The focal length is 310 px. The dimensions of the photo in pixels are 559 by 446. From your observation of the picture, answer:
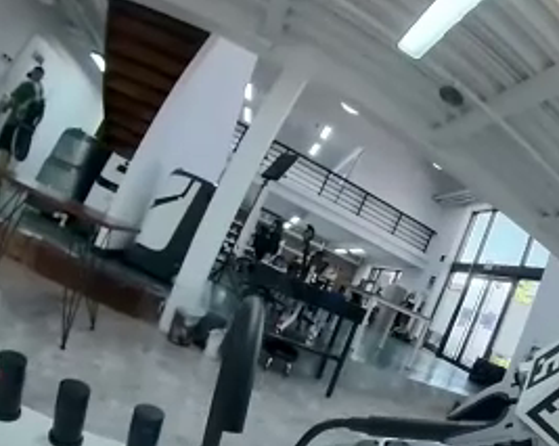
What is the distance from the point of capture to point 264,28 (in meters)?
2.88

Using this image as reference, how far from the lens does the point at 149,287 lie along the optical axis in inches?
107.73

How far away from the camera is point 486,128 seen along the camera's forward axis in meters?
2.62

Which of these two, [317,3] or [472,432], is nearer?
[472,432]

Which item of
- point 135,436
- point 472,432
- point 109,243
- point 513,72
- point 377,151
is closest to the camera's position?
point 472,432

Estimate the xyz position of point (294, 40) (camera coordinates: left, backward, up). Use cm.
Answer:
(-6.4, -304.1, 177.9)

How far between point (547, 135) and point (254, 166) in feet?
8.73

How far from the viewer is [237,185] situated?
294.9cm

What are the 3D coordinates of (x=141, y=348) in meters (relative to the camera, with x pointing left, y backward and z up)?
(1.009, -2.154, -0.832)

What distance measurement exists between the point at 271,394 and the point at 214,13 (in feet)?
11.03

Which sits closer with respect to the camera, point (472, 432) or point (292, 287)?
point (472, 432)

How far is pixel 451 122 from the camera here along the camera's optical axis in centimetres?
284.0

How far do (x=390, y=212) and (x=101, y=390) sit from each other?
14.980 feet

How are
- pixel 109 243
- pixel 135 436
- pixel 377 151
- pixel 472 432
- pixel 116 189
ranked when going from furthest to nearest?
pixel 377 151
pixel 116 189
pixel 109 243
pixel 135 436
pixel 472 432

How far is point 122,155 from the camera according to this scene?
3763 millimetres

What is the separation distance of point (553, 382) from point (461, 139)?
340.9cm

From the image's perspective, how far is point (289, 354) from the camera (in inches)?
104.97

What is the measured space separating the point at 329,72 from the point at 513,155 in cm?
205.7

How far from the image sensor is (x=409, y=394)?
2959 mm

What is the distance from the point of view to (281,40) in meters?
3.04

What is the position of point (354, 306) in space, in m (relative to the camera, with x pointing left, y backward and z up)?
(-0.616, -2.546, -0.702)

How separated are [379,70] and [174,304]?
9.091 ft

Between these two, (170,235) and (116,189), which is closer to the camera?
(170,235)
